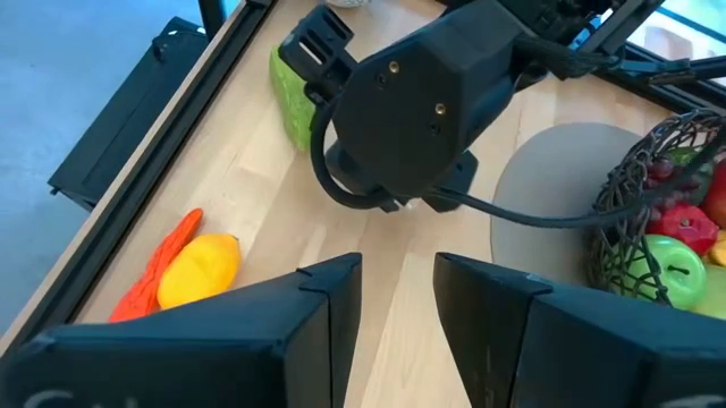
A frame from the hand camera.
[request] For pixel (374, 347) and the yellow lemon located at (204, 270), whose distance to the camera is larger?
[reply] pixel (374, 347)
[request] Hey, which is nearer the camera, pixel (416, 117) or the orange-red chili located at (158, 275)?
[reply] pixel (416, 117)
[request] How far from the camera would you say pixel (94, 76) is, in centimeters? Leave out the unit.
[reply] 121
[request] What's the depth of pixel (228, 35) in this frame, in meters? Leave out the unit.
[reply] 0.41
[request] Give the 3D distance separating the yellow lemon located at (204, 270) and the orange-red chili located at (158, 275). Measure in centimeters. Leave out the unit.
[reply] 4
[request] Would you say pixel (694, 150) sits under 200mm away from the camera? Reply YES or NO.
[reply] NO
